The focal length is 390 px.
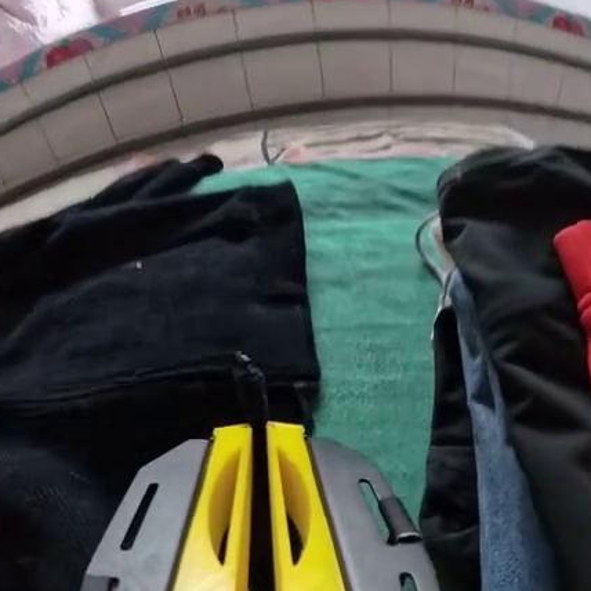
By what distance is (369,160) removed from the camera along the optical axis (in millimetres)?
743

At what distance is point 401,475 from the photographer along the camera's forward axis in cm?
29.6

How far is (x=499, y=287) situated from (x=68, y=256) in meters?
0.573

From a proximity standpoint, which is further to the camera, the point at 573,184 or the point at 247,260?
the point at 247,260

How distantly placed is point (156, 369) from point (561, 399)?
0.352 meters

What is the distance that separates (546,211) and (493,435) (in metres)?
0.173

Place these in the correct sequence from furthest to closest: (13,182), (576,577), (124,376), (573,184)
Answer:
(13,182) → (124,376) → (573,184) → (576,577)

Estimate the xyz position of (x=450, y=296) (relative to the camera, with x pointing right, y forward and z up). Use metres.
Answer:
(0.134, 0.331, 0.005)

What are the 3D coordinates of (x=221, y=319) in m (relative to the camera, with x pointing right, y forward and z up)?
(-0.080, 0.422, -0.024)

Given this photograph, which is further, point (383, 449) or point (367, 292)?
point (367, 292)

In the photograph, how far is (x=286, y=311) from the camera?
1.414ft

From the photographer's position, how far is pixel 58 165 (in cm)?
142.6

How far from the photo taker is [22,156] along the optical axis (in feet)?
4.462

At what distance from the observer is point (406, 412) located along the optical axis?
344mm

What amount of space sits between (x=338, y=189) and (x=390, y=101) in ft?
3.368

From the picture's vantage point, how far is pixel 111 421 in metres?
0.326

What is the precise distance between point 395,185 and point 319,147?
9.81 inches

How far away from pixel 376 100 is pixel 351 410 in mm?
1423

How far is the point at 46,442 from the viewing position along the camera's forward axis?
32.0cm

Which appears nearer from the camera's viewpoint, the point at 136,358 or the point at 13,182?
the point at 136,358

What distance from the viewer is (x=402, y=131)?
88.4cm

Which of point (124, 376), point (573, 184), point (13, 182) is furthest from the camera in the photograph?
point (13, 182)

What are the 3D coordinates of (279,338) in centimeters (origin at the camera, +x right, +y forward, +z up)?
(-1.6, 40.2, -4.4)
